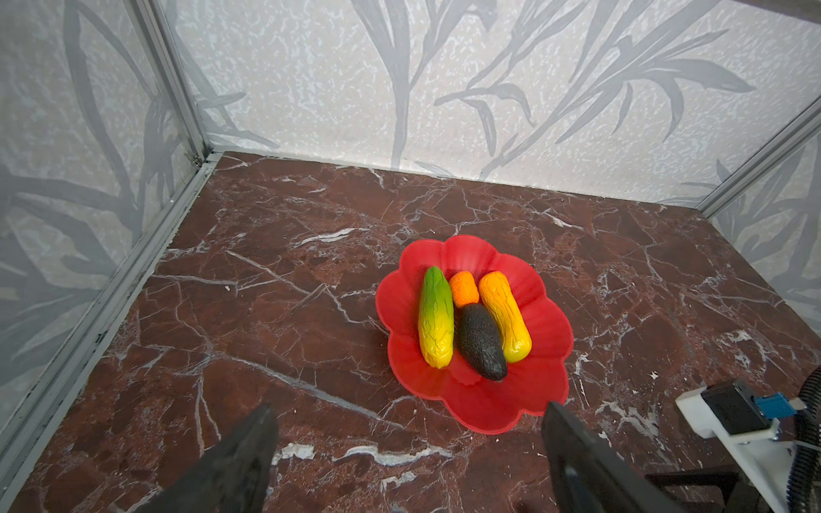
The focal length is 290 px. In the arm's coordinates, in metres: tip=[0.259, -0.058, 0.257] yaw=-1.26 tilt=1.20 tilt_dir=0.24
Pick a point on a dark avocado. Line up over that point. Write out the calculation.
Dark avocado: pixel (477, 334)
Where the gripper would land: (359, 493)
Offset right in the picture ≈ 0.125 m
Offset up in the picture ≈ 0.143 m
Picture right, in the arm's axes = (cos(yaw), sin(yaw)) = (cos(-1.26), sin(-1.26)) = (0.306, -0.952)
Picture up, in the arm's axes = (-sin(yaw), cos(yaw)) = (0.952, 0.306)
Move = offset right × picture right + offset up × picture up = 0.125 × (0.306, -0.952) + 0.143 × (0.952, 0.306) = (0.174, -0.075) m
New position = tip + move = (0.259, -0.058) + (0.174, -0.075) = (0.433, -0.133) m
Distance to move = √(0.174² + (-0.075)²) = 0.189 m
Lined up already (within 0.02 m)? 0.189 ≥ 0.02, so no
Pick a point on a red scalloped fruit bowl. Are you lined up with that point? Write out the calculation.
Red scalloped fruit bowl: pixel (488, 405)
Where the gripper would land: (359, 493)
Offset right in the picture ≈ 0.136 m
Offset up in the picture ≈ 0.073 m
Picture right, in the arm's axes = (cos(yaw), sin(yaw)) = (cos(-1.26), sin(-1.26)) = (0.306, -0.952)
Picture up, in the arm's axes = (-sin(yaw), cos(yaw)) = (0.952, 0.306)
Move = offset right × picture right + offset up × picture up = 0.136 × (0.306, -0.952) + 0.073 × (0.952, 0.306) = (0.111, -0.107) m
New position = tip + move = (0.259, -0.058) + (0.111, -0.107) = (0.370, -0.165) m
Distance to move = √(0.111² + (-0.107)²) = 0.154 m
Lined up (within 0.02 m)? 0.154 ≥ 0.02, so no
